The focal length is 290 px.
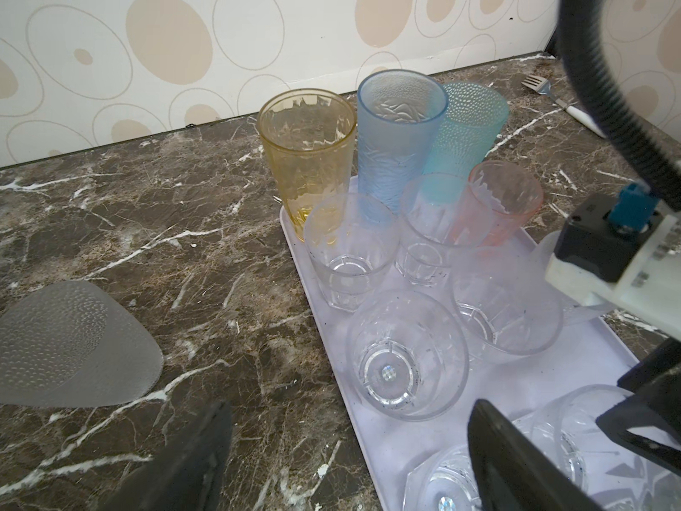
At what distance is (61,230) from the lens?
0.36 m

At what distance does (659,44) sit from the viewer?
0.49 meters

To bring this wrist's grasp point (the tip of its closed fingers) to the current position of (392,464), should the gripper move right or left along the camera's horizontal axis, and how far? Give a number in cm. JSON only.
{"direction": "right", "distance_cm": 4.1}

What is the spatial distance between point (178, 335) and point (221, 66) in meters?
0.39

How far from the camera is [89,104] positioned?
0.43 metres

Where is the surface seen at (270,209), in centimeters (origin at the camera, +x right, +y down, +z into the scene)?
(-9.2, -5.7, 37.9)

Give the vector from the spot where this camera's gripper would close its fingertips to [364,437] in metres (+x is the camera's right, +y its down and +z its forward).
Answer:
(0.019, 0.094, 0.149)

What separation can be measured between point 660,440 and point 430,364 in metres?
0.15

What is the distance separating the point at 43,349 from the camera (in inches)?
7.66

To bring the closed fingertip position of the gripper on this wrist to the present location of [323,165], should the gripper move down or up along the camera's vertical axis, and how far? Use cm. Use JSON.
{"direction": "up", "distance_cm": 12.0}

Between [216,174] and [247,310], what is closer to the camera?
[247,310]

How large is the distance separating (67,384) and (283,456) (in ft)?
0.52

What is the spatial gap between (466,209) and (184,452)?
11.30 inches

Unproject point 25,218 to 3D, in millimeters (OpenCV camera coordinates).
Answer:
(-398, -44, 372)

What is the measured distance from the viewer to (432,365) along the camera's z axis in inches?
10.79

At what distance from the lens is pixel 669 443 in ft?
0.50

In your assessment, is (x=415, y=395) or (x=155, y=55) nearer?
(x=415, y=395)

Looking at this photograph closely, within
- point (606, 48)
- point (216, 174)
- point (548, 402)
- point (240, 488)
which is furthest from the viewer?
point (606, 48)

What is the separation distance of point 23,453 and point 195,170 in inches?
12.71

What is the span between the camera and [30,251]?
1.136ft

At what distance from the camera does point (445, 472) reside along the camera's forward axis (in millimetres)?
231

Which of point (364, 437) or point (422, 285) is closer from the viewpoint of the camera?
point (364, 437)

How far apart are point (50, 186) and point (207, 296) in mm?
295

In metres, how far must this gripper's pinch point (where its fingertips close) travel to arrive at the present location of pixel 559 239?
0.14

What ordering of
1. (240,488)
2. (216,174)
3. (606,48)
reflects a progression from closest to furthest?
(240,488) < (216,174) < (606,48)

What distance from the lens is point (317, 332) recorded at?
294mm

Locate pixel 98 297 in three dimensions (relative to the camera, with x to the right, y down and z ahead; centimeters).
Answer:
(-17.3, 2.8, 21.0)
